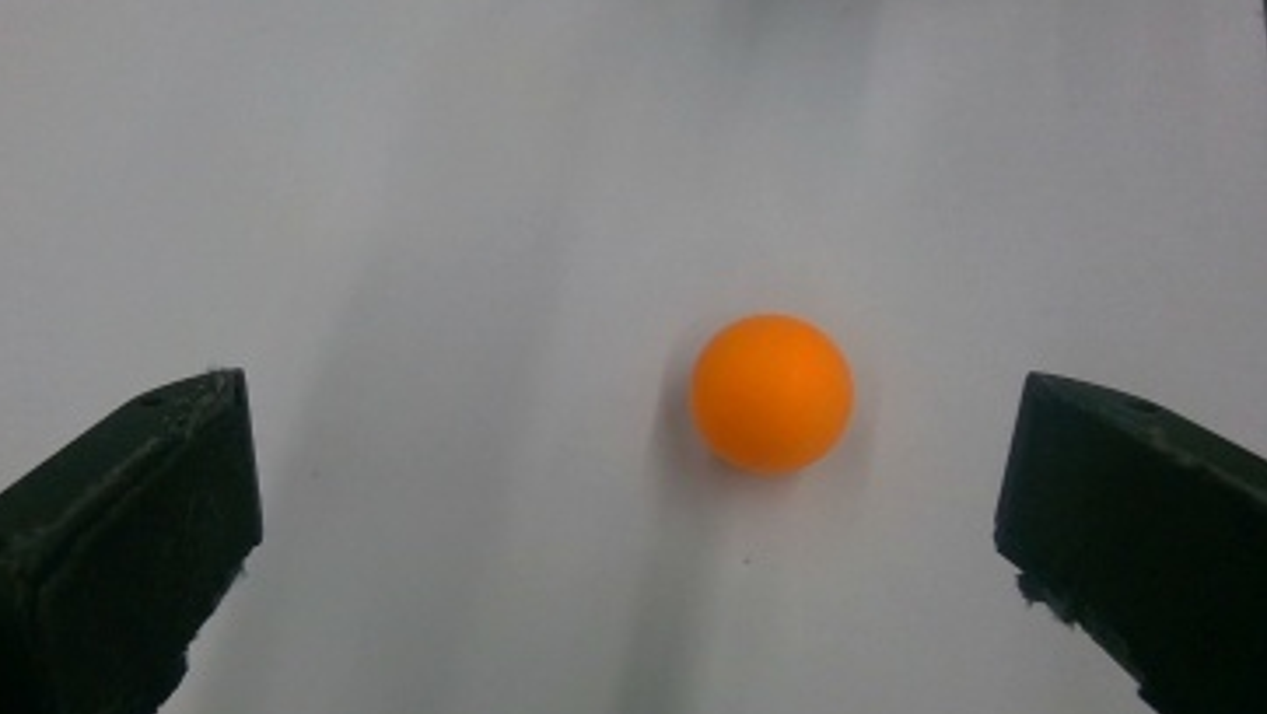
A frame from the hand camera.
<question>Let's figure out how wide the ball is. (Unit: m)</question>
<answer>approx. 0.041 m</answer>
